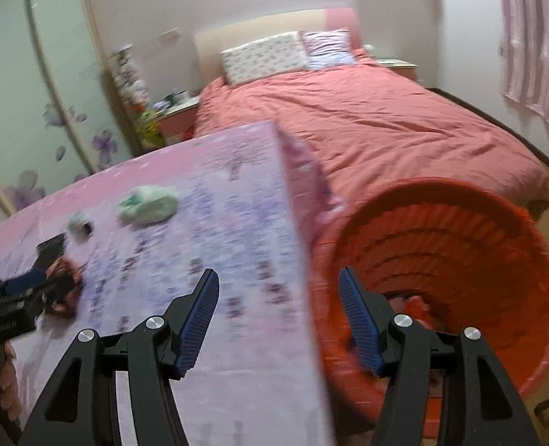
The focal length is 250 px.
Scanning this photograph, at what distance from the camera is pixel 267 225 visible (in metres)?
0.25

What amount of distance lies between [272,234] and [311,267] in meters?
0.05

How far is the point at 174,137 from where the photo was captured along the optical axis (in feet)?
6.31

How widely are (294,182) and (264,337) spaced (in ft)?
0.69

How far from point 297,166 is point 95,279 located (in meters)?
0.40

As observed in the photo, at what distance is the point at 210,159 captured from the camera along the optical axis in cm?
37.8

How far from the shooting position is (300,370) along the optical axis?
0.15m

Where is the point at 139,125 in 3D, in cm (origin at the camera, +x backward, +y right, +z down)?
(-192.5, -123.1, -86.5)

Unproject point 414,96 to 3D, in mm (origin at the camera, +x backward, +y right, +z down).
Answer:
(-1072, 754, -669)

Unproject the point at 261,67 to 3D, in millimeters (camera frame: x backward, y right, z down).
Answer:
(-1689, -105, -1205)

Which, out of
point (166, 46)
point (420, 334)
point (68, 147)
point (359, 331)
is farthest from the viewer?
point (166, 46)

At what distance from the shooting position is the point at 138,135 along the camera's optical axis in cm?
207.2

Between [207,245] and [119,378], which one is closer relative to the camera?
[119,378]

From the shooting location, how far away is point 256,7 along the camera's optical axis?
154.5cm

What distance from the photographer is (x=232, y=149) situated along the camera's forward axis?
1.279 ft

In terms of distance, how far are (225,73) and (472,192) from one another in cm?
211.5

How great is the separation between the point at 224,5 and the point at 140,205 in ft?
7.12

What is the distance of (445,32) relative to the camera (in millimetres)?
1600

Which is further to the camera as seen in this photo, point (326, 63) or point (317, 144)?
point (326, 63)

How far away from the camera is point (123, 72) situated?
1553 millimetres

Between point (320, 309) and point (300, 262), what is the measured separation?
4.6cm

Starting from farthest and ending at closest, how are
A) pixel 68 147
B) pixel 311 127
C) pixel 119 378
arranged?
pixel 68 147 → pixel 311 127 → pixel 119 378

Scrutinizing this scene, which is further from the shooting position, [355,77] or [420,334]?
[355,77]
